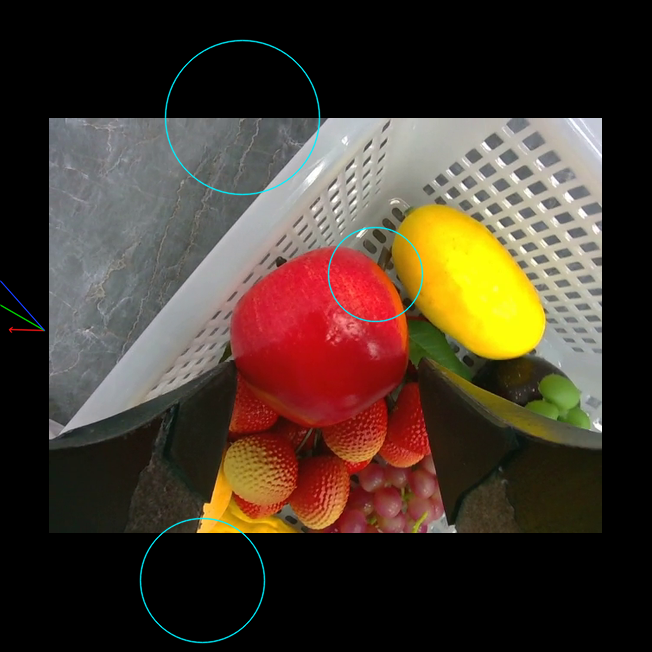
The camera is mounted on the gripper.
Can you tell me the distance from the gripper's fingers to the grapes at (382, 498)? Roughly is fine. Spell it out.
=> Five inches.
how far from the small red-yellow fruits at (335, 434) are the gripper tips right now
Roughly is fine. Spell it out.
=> Two inches.
